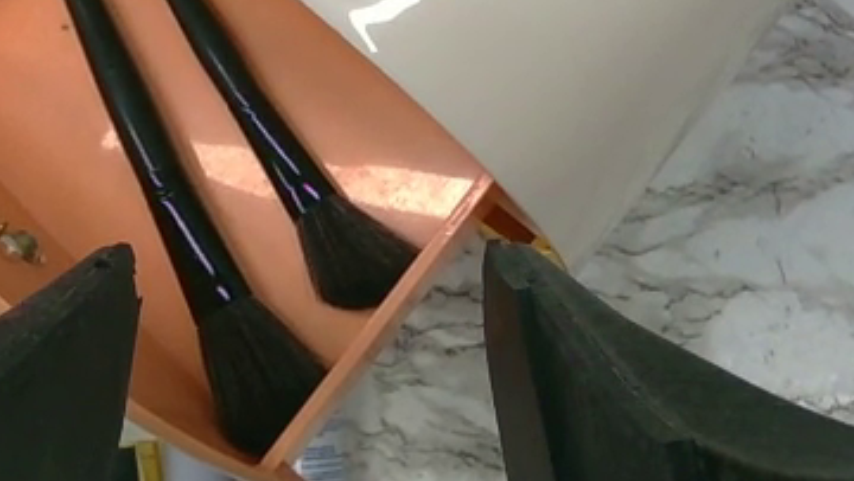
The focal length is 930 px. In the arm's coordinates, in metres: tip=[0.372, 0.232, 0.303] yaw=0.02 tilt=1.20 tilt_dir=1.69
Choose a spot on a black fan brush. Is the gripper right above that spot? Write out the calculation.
Black fan brush: pixel (264, 375)
Where the gripper would land: (501, 382)
Offset right in the image ≈ -0.042 m
Offset up in the image ≈ -0.009 m
Image right, in the arm's axes = (cos(yaw), sin(yaw)) = (cos(0.02), sin(0.02)) = (1.000, 0.020)
Image up, in the arm's axes = (-sin(yaw), cos(yaw)) = (-0.020, 1.000)
Move = offset right × image right + offset up × image up = -0.042 × (1.000, 0.020) + (-0.009) × (-0.020, 1.000) = (-0.042, -0.010) m
Target = tip + move = (0.372, 0.232) + (-0.042, -0.010) = (0.330, 0.222) m
Length of the move = √((-0.042)² + (-0.010)²) = 0.043 m
Lined up (within 0.02 m)? 0.043 ≥ 0.02, so no
